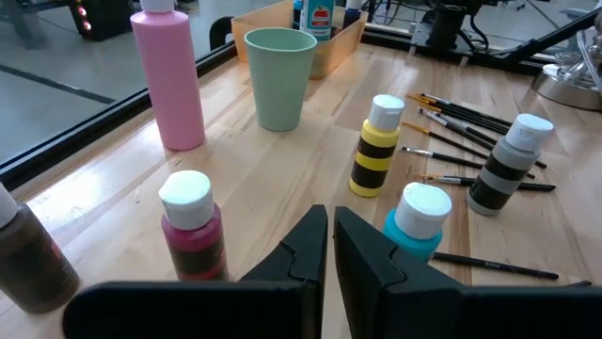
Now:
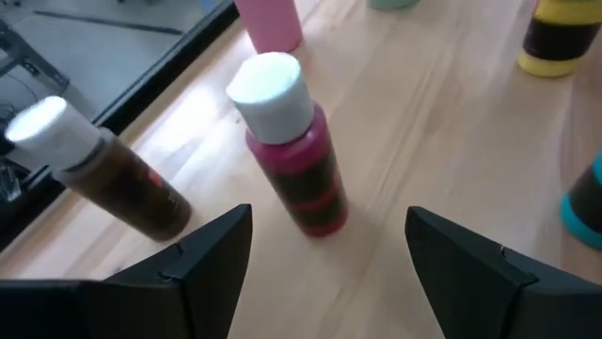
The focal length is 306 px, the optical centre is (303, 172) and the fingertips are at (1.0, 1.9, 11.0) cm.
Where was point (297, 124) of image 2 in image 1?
[201, 219]
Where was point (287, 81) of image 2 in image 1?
[201, 193]
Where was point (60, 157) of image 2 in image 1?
out of view
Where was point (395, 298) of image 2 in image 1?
out of view
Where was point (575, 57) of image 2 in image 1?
[377, 187]
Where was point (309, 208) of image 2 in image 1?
[199, 278]
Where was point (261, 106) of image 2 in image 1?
[181, 206]
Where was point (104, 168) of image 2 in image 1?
[15, 237]
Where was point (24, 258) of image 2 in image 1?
out of view
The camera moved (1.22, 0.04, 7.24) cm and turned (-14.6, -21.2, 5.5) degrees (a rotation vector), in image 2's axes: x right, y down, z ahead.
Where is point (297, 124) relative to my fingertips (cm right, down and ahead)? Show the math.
Match in image 1: (201, 219)
Lens distortion: small
Corrected for the turn = (201, 219) rotated by (14.6, 21.2, -5.5) degrees = (319, 143)
Shift in x = 319 - 297 = 22 px
Pixels from centre = 319 - 303 = 16 px
Depth = (focal length · move right - pixels from centre · move ahead) / shift = (306 · 1.22 - 16 · 7.24) / 22 = (373.32 - 115.84) / 22 = 257.48 / 22 = 11.7 cm
Right of the camera = (x - centre x) · depth / focal length = (297 - 303) · 11.7 / 306 = -0.2 cm
Down from the camera = (y - centre y) · depth / focal length = (124 - 172) · 11.7 / 306 = -1.8 cm
Offset = (right, down, depth) - fingertips = (-0.2, -1.8, 11.7) - (1.0, 1.9, 11.0) = (-1.2, -3.7, 0.7) cm
Between the fingers? no
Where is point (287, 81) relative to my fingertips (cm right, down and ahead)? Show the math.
Match in image 1: (201, 193)
Lens distortion: small
Corrected for the turn = (201, 193) rotated by (14.6, 21.2, -5.5) degrees = (316, 118)
Shift in y = 118 - 81 = 37 px
Pixels from centre = 118 - 172 = -54 px
Depth = (focal length · move down - pixels from centre · move ahead) / shift = (306 · 0.04 - (-54) · 7.24) / 37 = (12.24 - (-390.96)) / 37 = 403.2 / 37 = 10.9 cm
Right of the camera = (x - centre x) · depth / focal length = (287 - 303) · 10.9 / 306 = -0.6 cm
Down from the camera = (y - centre y) · depth / focal length = (81 - 172) · 10.9 / 306 = -3.2 cm
Offset = (right, down, depth) - fingertips = (-0.6, -3.2, 10.9) - (1.0, 1.9, 11.0) = (-1.6, -5.1, -0.1) cm
Between the fingers? no
